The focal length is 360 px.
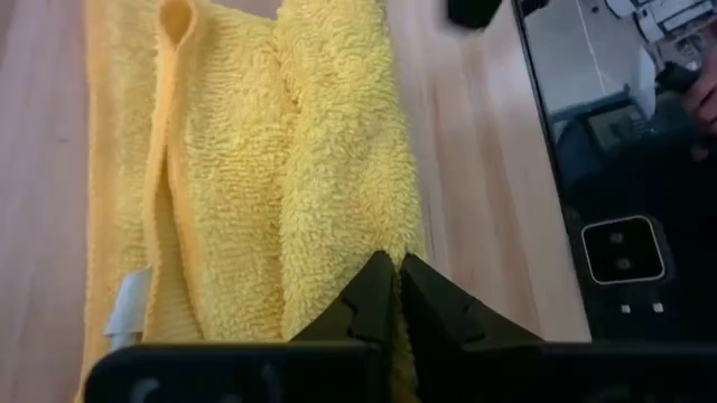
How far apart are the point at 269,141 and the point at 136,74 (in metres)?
0.05

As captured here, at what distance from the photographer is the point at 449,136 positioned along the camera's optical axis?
0.716 ft

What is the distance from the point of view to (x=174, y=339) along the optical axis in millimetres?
98

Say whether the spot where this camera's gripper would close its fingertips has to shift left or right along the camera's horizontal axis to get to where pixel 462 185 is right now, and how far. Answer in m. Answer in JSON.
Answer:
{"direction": "right", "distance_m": 0.049}

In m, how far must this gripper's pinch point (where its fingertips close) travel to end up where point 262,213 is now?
0.05

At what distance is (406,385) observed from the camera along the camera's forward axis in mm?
89

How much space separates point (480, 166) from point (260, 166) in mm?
154

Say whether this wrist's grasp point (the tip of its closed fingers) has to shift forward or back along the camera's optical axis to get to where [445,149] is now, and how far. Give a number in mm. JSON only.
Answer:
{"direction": "forward", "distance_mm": 102}

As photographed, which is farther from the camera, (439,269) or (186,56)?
(439,269)

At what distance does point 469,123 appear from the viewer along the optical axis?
236mm

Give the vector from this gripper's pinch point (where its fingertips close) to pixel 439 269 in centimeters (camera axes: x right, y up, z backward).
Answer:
(2.9, -1.3, -7.3)

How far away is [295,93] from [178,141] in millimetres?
42

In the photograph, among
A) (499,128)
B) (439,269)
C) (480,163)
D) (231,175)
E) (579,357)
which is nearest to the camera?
(579,357)

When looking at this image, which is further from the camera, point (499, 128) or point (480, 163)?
point (499, 128)

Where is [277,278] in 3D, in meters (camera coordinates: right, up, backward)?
(-0.027, -0.023, -0.115)

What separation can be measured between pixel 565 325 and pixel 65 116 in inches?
11.09

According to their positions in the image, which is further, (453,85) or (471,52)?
(471,52)

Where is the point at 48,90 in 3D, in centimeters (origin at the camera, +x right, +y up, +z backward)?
(-9.1, 3.3, -10.4)

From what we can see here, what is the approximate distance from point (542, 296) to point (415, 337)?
0.618 feet

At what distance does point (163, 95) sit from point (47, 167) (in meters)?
0.04

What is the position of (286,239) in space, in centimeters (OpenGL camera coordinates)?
(-2.4, -1.1, -11.4)

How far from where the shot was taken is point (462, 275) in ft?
0.63

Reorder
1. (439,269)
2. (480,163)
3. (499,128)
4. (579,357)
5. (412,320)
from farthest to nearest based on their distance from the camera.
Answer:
(499,128) > (480,163) > (439,269) > (412,320) > (579,357)

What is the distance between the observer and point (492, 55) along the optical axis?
11.14 inches

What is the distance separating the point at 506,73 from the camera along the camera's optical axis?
29.0cm

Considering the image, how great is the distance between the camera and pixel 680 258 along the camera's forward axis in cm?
23.9

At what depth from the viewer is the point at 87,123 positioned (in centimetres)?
10.8
